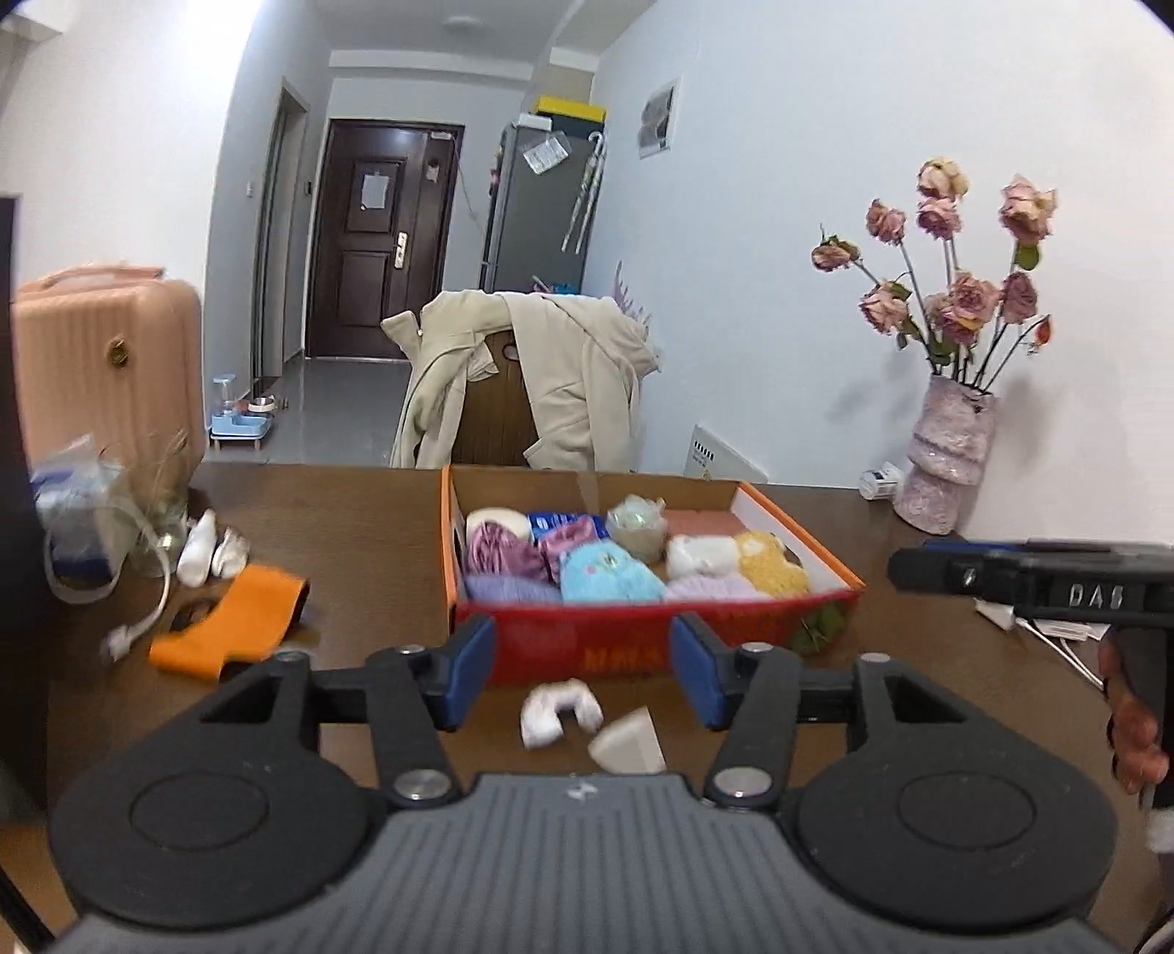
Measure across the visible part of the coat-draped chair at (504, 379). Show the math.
Physical size ≈ 50.2 cm
Endpoints: (410, 378), (640, 382)
Size in pixels = √((640 − 410)² + (382 − 378)²) = 230 px
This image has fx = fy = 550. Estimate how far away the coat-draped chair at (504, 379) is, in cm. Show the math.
Distance = focal length × physical size / size in pixels = 550 × 50.2 / 230 = 120.0 cm
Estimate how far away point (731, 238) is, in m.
1.49
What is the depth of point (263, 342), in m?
3.33
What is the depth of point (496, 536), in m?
0.45
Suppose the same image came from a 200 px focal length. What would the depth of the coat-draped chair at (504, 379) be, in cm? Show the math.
Distance = focal length × physical size / size in pixels = 200 × 50.2 / 230 = 43.7 cm
